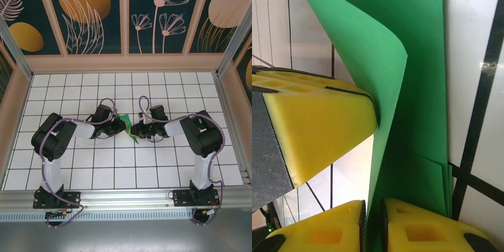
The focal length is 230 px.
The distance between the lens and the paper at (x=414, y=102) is 8.3 cm.
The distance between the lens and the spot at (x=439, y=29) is 7.1 cm.
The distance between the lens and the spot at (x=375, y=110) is 9.6 cm.
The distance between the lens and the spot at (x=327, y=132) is 8.1 cm.
